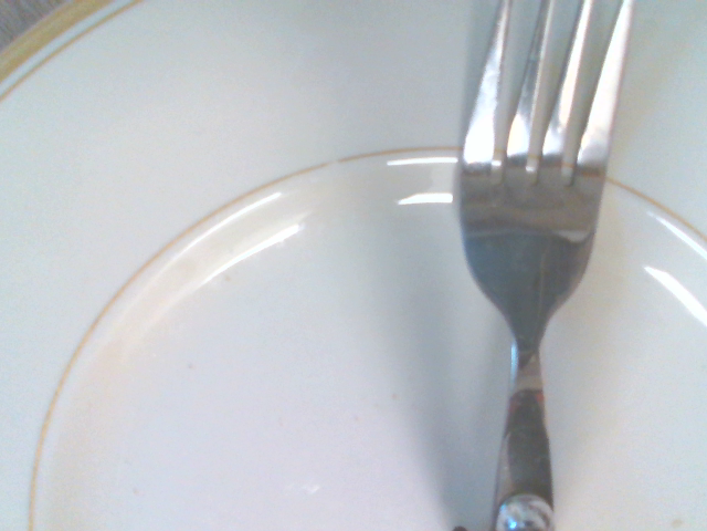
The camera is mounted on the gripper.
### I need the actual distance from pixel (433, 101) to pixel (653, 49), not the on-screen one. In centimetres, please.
4.2 centimetres

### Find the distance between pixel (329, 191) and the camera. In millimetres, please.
138 millimetres

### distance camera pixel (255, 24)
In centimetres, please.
12.8 centimetres

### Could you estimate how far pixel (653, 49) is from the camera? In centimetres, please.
12.8 centimetres

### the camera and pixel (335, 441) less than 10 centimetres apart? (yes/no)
No

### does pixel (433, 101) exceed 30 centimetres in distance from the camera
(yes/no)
No

